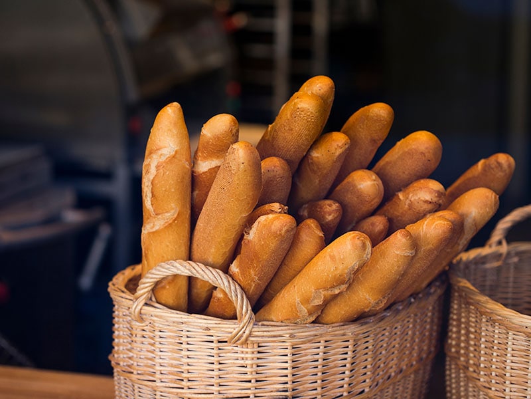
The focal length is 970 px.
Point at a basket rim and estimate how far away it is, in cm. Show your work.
Position in the image: (277, 325)
Edges: (110, 293), (442, 293)
Apparent size = 442 - 110 = 332 px
Real size ~ 44.7 cm
Distance = focal length * real size / apparent size = 970 * 44.7 / 332 = 130.6 cm
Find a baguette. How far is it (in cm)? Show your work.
Position in the image: (166, 202)
Edges: (166, 306), (168, 104)
Apparent size = sqrt((168 - 166)**2 + (306 - 104)**2) = 202 px
Real size ~ 26.5 cm
Distance = focal length * real size / apparent size = 970 * 26.5 / 202 = 127.3 cm
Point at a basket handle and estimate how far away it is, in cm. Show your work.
Position in the image: (206, 276)
Edges: (146, 274), (253, 313)
Apparent size = sqrt((253 - 146)**2 + (313 - 274)**2) = 114 px
Real size ~ 14.5 cm
Distance = focal length * real size / apparent size = 970 * 14.5 / 114 = 123.4 cm
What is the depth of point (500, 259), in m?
1.573
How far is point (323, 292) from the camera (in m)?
1.234
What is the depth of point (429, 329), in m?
1.437
